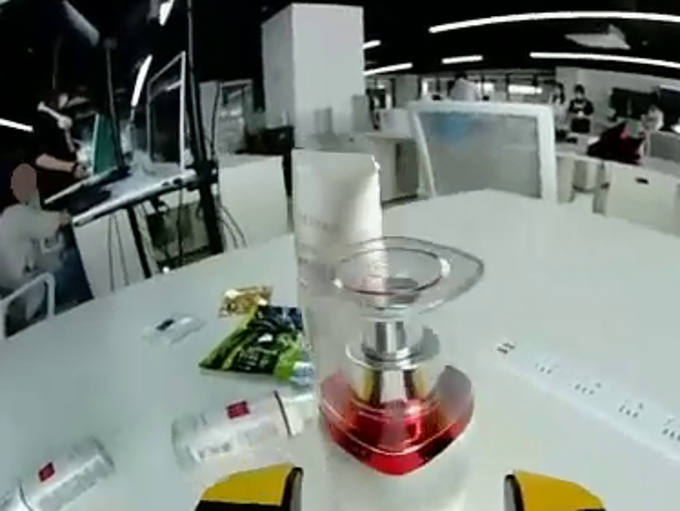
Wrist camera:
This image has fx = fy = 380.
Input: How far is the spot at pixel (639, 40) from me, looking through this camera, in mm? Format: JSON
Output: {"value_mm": 3522}
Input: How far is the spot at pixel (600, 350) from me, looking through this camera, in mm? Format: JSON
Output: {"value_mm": 284}
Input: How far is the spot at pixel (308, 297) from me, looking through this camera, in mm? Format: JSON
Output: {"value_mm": 152}
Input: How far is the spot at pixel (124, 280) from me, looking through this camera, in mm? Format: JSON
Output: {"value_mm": 1719}
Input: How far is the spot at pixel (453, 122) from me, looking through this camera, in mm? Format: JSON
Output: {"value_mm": 1002}
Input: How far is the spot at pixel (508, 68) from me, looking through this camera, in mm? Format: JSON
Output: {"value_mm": 4976}
